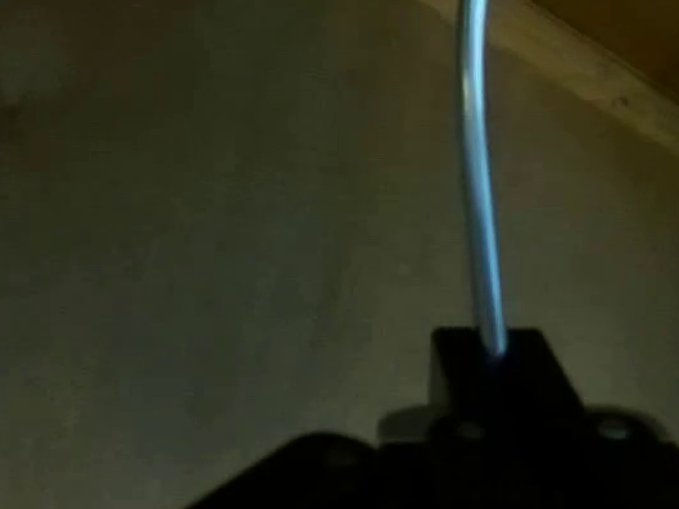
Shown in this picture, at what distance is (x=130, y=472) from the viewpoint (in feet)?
1.27

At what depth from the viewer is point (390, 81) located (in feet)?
1.67

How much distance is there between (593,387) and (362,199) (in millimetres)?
196

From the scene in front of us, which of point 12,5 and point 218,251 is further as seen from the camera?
point 218,251

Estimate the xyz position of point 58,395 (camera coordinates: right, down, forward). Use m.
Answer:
(-0.113, 0.057, 0.375)

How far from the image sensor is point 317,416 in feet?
1.46

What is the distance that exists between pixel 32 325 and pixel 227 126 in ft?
0.44

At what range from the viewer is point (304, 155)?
468 mm

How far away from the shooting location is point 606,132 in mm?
617

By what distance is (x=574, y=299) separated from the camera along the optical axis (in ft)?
1.87

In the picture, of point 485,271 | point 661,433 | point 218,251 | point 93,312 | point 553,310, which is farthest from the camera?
point 553,310

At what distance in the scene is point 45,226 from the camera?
15.16 inches

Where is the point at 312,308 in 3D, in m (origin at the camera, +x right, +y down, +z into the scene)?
(-0.013, 0.026, 0.454)

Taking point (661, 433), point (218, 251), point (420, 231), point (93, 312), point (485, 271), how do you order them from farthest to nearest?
1. point (420, 231)
2. point (218, 251)
3. point (93, 312)
4. point (485, 271)
5. point (661, 433)

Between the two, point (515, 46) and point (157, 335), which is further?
point (515, 46)

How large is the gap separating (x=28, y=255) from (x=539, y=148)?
324mm

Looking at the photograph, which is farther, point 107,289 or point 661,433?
point 107,289

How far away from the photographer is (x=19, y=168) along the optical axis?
0.38 meters

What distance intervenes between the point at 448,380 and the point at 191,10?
0.34 m

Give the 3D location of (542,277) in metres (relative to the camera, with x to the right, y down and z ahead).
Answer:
(0.120, 0.014, 0.558)

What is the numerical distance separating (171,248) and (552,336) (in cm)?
24.7

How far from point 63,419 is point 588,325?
12.98 inches

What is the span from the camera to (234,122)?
44.7cm
